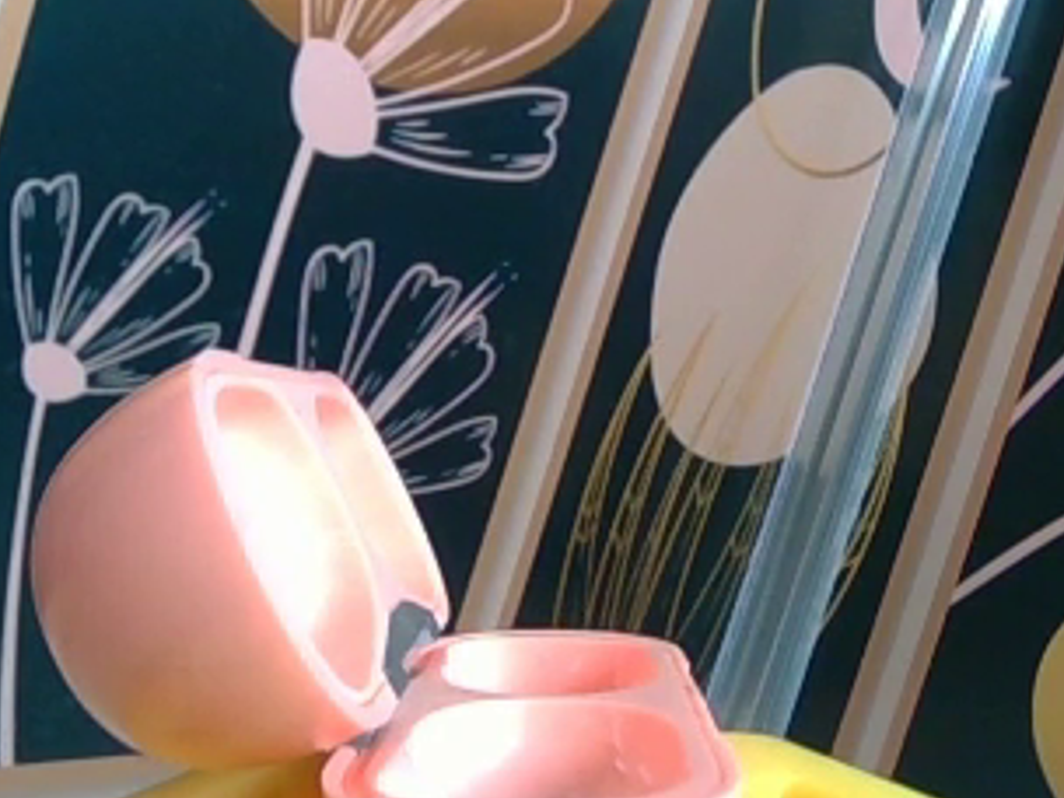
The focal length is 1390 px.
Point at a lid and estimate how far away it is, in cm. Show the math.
Pixel: (239, 593)
Opposite edges: (140, 393), (319, 750)
Size in pixels = sqrt((319 - 140)^2 + (750 - 393)^2) = 399 px
Physical size: about 2.3 cm
Distance from the camera = focal length * physical size / size in pixels = 1390 * 2.3 / 399 = 8.0 cm
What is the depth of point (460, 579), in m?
0.71
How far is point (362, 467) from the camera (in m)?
0.10
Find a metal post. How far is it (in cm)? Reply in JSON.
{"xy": [817, 502], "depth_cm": 89.7}
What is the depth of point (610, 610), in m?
0.81
